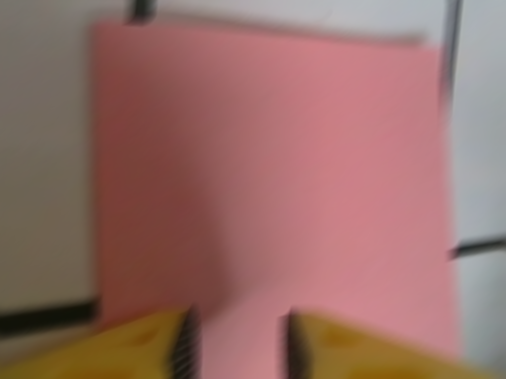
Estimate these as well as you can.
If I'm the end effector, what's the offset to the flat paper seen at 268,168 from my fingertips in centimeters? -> right 0.6; up 2.1; forward 2.4
